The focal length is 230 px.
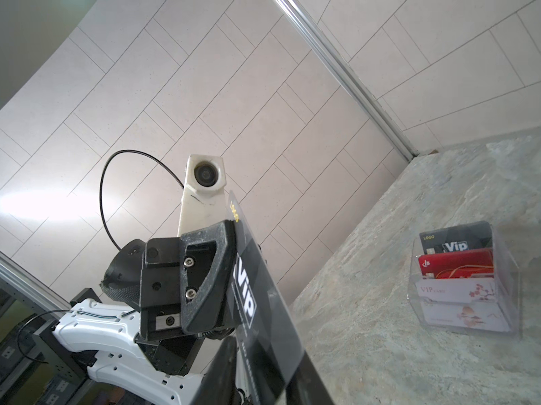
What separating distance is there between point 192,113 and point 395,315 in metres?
0.682

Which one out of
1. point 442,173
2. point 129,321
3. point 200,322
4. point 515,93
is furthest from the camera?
point 442,173

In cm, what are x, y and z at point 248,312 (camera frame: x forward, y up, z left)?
(9.1, -4.3, 0.9)

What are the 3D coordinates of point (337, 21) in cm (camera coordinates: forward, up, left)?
(63.3, 43.7, -17.1)

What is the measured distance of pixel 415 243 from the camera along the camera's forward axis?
39.9cm

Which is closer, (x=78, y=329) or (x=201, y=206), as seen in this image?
(x=201, y=206)

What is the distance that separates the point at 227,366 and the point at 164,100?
74.2 cm

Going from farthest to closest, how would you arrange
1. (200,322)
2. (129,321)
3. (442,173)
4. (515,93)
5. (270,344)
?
(442,173), (515,93), (129,321), (200,322), (270,344)

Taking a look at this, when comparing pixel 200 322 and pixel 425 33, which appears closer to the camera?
pixel 200 322

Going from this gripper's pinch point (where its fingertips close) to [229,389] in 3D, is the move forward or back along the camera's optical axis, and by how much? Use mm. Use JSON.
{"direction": "back", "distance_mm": 29}

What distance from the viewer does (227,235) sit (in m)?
0.117

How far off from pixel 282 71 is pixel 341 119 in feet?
0.748

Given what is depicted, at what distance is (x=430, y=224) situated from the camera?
1.594 ft

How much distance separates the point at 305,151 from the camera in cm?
73.4

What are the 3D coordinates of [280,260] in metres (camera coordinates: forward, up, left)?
(0.730, -0.180, -0.030)

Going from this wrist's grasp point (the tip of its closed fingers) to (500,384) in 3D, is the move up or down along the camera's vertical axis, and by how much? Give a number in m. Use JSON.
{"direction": "down", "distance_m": 0.127}

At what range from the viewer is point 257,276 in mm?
92

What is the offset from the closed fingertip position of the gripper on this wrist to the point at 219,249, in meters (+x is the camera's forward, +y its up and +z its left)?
(0.032, 0.032, 0.022)

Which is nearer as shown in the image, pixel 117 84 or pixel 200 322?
pixel 200 322

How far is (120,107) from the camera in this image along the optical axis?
646mm

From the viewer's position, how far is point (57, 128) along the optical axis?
61.7 cm

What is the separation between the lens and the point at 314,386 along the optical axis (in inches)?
2.43

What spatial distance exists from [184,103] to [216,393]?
735 mm

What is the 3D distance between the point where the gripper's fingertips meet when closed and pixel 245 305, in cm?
1.6

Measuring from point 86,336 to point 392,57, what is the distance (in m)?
0.806

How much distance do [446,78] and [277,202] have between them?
1.581 ft

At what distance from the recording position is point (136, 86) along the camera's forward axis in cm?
65.2
